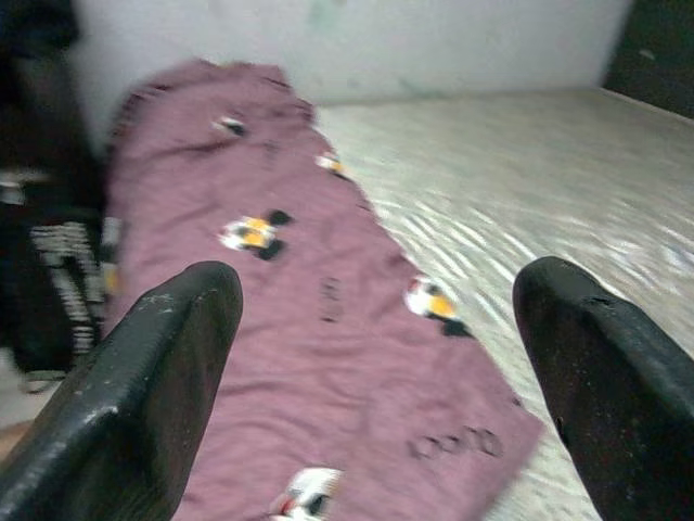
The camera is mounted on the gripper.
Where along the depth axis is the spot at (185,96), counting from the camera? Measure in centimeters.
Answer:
108.6 centimeters
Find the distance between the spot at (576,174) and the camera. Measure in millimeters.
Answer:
1032 millimeters
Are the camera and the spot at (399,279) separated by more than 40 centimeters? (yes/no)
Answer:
Yes
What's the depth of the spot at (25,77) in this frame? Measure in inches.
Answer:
32.7 inches
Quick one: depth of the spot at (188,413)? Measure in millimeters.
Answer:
75 millimeters
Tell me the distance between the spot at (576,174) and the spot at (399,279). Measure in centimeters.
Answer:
63.3 centimeters
